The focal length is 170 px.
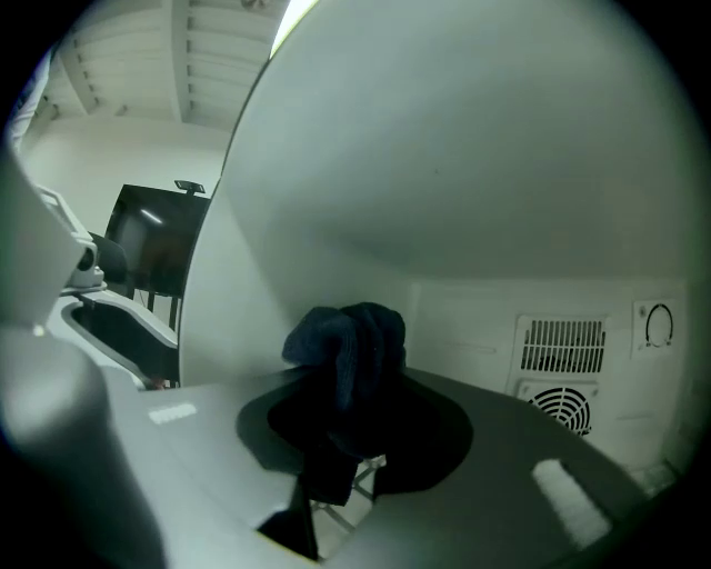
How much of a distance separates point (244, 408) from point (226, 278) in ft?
0.196

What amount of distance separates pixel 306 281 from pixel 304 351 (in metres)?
0.043

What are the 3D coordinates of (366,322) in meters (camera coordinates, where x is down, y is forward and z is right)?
(0.025, 0.100, 0.004)

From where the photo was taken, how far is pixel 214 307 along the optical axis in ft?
0.217

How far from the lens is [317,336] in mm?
91

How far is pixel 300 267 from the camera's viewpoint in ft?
0.328

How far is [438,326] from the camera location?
176 millimetres

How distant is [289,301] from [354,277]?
56 mm

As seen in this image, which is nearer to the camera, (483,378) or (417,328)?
(483,378)

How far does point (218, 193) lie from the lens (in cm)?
6.4

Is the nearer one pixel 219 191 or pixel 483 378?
pixel 219 191

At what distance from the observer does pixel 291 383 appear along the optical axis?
6.4 centimetres

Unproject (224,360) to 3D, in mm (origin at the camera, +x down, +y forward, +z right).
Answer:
(41, 68, -69)

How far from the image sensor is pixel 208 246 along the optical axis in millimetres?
64

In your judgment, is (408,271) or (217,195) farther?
(408,271)

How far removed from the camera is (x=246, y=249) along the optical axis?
0.253 feet

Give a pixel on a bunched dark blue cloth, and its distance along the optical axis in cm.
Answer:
(347, 333), 9.0 cm
